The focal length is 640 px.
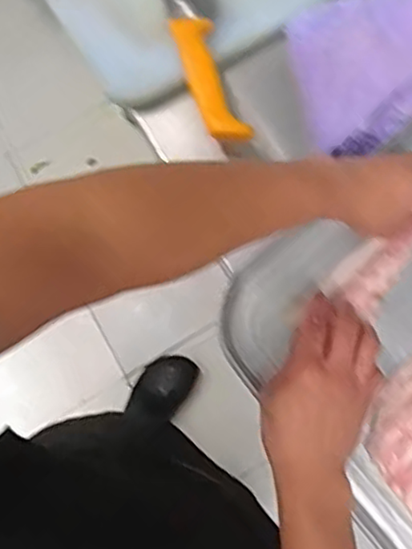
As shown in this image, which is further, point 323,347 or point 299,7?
point 299,7

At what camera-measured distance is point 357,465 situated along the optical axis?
56.1 centimetres

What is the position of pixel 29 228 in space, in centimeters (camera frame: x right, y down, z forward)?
(-8.7, -2.3, 32.7)

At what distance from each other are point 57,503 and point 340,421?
223 millimetres

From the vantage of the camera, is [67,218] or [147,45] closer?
[67,218]

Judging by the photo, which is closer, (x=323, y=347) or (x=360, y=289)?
(x=323, y=347)

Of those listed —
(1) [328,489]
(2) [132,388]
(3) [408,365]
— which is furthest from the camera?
(2) [132,388]

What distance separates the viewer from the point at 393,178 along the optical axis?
0.499 metres

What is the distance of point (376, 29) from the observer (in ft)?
2.040

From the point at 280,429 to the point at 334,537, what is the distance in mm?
80

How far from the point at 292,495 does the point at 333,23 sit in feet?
1.446

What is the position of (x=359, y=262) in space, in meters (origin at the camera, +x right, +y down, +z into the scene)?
(0.142, -0.011, 0.586)

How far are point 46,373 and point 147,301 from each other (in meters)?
0.255

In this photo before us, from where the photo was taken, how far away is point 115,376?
143.5 centimetres

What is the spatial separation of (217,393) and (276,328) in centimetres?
79.7

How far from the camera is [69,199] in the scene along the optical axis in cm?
34.3

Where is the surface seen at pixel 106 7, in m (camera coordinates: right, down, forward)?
(-0.106, -0.282, 0.662)

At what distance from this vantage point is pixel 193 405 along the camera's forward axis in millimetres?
1349

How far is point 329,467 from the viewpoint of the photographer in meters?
0.476

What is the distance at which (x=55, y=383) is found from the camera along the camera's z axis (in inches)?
56.23

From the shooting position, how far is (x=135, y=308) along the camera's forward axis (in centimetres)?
144.1

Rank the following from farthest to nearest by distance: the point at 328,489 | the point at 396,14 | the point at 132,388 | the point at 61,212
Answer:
1. the point at 132,388
2. the point at 396,14
3. the point at 328,489
4. the point at 61,212

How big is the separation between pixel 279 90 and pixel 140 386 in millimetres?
890
